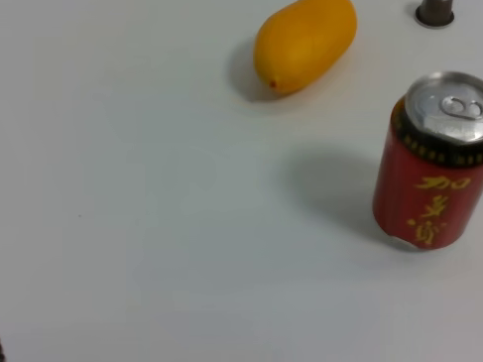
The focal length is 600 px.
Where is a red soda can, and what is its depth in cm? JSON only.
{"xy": [440, 163], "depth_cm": 33.5}
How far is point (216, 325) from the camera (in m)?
0.38
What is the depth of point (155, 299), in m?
0.39
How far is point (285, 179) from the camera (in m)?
0.45
